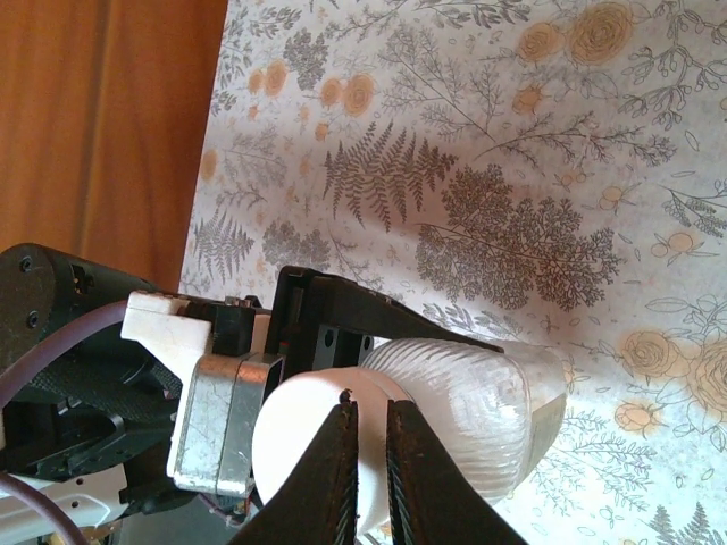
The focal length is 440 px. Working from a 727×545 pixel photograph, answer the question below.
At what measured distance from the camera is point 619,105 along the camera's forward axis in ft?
0.889

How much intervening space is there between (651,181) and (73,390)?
0.319m

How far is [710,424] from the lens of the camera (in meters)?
0.239

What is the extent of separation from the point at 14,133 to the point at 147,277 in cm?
26.3

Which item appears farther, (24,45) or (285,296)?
(24,45)

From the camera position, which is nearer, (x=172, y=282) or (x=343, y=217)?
(x=343, y=217)

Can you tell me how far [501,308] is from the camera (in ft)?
1.058

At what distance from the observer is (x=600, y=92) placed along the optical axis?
0.279 metres

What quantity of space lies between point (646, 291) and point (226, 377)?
24.5 centimetres

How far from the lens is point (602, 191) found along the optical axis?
10.92 inches

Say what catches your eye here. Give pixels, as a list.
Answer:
- clear ribbed bottle (477, 402)

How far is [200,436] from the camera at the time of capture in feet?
0.453

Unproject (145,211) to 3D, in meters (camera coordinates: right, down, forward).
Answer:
(-0.337, -0.100, 0.677)

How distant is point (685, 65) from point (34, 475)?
1.445 ft

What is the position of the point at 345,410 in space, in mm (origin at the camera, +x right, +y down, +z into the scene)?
(-4, 26, 85)

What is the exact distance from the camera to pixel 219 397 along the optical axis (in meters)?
0.137

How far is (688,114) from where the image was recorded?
247mm

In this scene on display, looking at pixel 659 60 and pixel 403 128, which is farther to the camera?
pixel 403 128
